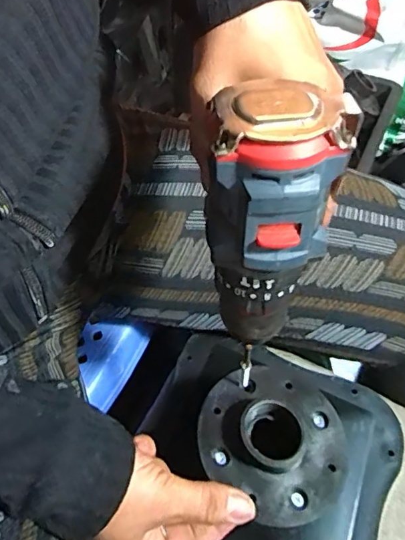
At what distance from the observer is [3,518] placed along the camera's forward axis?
0.289 metres

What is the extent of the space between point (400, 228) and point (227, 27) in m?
0.255

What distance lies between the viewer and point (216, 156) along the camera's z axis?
199 millimetres

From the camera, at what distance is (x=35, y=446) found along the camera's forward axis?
0.271 metres

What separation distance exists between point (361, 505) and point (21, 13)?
0.402m

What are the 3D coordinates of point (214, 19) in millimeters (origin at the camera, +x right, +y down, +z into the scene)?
(7, -127, 230)

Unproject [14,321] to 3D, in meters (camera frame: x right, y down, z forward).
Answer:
(-0.118, 0.031, 0.301)

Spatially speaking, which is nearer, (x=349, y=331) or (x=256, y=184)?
(x=256, y=184)

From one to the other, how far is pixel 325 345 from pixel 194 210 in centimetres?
16.2

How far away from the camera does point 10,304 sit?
0.929 ft

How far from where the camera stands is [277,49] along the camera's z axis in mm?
231

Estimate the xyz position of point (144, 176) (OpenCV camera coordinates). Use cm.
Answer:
(-5.1, -8.3, 41.5)

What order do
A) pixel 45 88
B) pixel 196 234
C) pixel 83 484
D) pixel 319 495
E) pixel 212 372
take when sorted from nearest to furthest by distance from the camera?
1. pixel 45 88
2. pixel 83 484
3. pixel 319 495
4. pixel 196 234
5. pixel 212 372

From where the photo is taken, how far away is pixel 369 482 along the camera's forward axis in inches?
16.54

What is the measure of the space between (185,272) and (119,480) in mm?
173

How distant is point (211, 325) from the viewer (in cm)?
44.8

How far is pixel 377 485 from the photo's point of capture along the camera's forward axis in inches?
16.56

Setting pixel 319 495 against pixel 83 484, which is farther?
pixel 319 495

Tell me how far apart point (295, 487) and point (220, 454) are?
0.163 ft

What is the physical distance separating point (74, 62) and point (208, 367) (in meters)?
0.308

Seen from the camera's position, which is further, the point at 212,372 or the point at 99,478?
the point at 212,372

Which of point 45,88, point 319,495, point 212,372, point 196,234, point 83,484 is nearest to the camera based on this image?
point 45,88

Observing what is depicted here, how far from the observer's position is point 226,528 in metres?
0.348
